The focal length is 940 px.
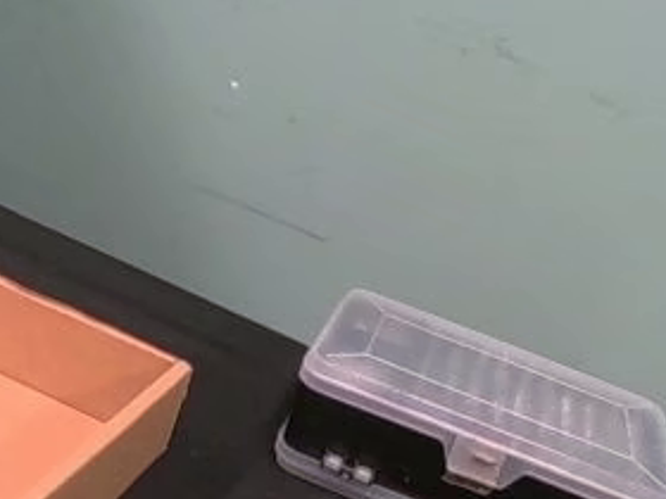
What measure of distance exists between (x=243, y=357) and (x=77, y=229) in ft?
1.412

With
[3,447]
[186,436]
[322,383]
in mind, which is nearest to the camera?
[3,447]

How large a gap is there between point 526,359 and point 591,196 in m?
0.288

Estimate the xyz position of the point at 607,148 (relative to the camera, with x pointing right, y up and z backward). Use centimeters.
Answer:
(19.1, 6.9, -66.4)

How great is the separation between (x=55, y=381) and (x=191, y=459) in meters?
0.062

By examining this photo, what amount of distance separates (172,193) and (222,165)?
55mm

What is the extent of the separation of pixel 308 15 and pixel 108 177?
0.225 metres

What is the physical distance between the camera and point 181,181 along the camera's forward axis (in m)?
0.783

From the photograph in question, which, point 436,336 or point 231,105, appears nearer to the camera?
point 436,336

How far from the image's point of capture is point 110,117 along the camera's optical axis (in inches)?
31.07

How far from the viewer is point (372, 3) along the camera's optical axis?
694 millimetres

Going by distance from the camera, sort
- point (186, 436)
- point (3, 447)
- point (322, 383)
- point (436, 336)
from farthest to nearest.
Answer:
point (436, 336) > point (186, 436) > point (322, 383) > point (3, 447)

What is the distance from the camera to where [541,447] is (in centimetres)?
36.1

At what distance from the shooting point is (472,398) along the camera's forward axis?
374mm

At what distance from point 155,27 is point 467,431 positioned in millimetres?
505

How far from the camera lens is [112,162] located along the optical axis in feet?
2.624

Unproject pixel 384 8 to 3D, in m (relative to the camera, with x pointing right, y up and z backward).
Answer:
(0.036, 0.171, -0.692)

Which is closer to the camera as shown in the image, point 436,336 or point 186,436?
point 186,436

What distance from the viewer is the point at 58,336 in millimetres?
358

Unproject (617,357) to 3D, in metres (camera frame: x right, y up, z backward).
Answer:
(0.213, -0.082, -0.701)

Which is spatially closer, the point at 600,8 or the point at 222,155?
the point at 600,8

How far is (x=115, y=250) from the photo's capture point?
0.823 m

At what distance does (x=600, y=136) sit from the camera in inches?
26.15
